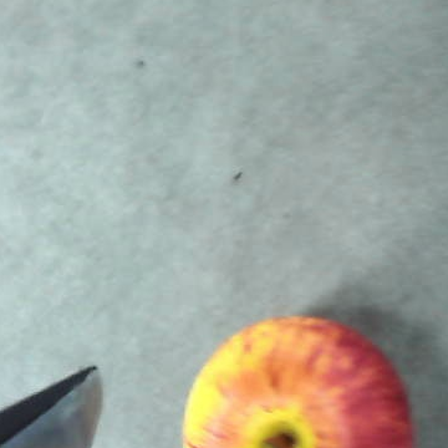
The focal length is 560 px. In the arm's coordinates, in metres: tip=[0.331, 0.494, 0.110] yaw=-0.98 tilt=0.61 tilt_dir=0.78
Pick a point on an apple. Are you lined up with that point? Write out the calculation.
Apple: at (300, 429)
Going straight down, the gripper lands at: (312, 384)
Error right in the picture ≈ -0.003 m
Error up in the picture ≈ -0.012 m
Picture right, in the arm's axes = (cos(yaw), sin(yaw)) = (cos(-0.98), sin(-0.98)) = (0.557, -0.830)
Picture up, in the arm's axes = (-sin(yaw), cos(yaw)) = (0.830, 0.557)
Move = error right · picture right + error up · picture up = -0.003 · (0.557, -0.830) + (-0.012) · (0.830, 0.557) = (-0.012, -0.004) m
Target = tip + move = (0.331, 0.494) + (-0.012, -0.004) = (0.319, 0.490) m
Length of the move = √((-0.012)² + (-0.004)²) = 0.013 m
Lined up (within 0.02 m)? 0.013 < 0.02, so yes
